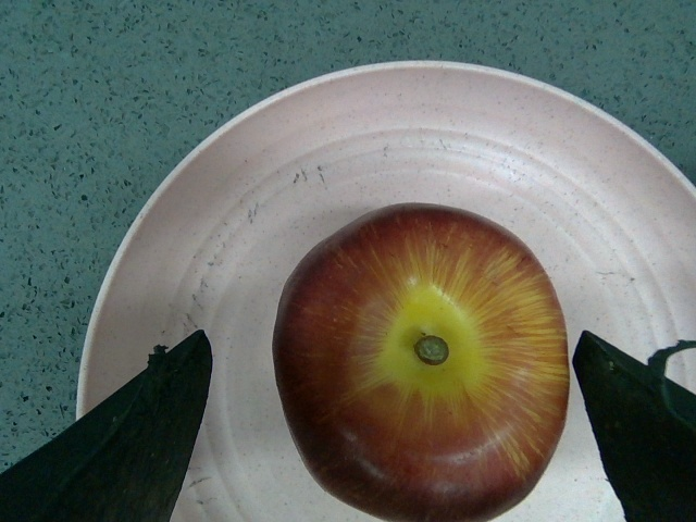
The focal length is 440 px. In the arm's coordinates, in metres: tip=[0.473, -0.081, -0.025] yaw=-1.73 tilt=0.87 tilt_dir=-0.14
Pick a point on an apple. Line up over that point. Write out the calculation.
Apple: pixel (421, 345)
Going straight down, the gripper lands at: (391, 346)
Gap right in the picture ≈ 0.005 m
Gap up in the picture ≈ -0.001 m
Picture right, in the arm's axes = (cos(yaw), sin(yaw)) = (cos(-1.73), sin(-1.73)) = (-0.159, -0.987)
Picture up, in the arm's axes = (-sin(yaw), cos(yaw)) = (0.987, -0.159)
Move = gap right · picture right + gap up · picture up = 0.005 · (-0.159, -0.987) + (-0.001) · (0.987, -0.159) = (-0.002, -0.005) m
New position = tip + move = (0.473, -0.081) + (-0.002, -0.005) = (0.471, -0.086) m
Distance to move = √((-0.002)² + (-0.005)²) = 0.005 m
Lined up to begin with (within 0.02 m)? 0.005 < 0.02, so yes
